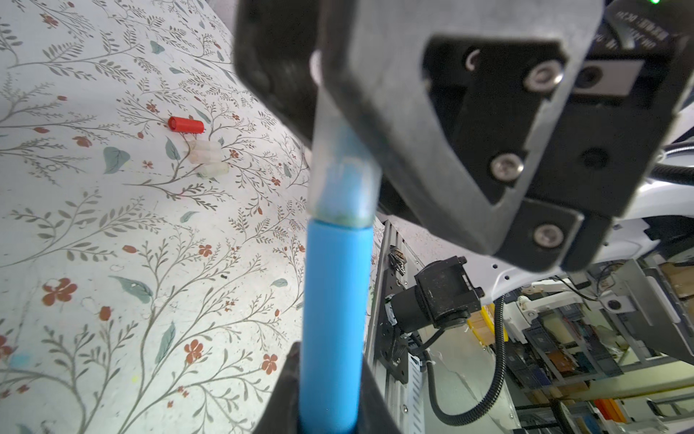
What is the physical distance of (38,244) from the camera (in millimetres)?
165

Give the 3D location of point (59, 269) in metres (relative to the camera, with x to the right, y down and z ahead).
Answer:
(-0.183, 0.035, 0.166)

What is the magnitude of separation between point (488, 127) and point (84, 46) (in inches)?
15.91

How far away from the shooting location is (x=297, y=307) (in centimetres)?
30.1

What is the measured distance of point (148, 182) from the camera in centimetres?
24.4

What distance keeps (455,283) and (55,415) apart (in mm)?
402

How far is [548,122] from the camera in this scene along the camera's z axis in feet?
0.218

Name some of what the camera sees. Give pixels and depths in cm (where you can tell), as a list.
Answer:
- clear cap [343,176]
- red cap [185,125]: 30.4 cm
- blue pen [334,319]: 5.1 cm

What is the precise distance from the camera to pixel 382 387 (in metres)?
0.339

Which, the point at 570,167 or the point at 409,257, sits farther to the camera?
the point at 409,257

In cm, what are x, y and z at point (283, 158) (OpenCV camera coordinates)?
(-8.2, -9.9, 45.7)

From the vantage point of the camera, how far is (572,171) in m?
0.075

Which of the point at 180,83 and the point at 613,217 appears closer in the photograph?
the point at 613,217

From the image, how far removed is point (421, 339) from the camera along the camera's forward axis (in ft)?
1.565

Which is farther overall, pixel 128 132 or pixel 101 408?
pixel 128 132

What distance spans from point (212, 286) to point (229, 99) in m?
0.325

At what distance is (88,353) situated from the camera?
156 mm
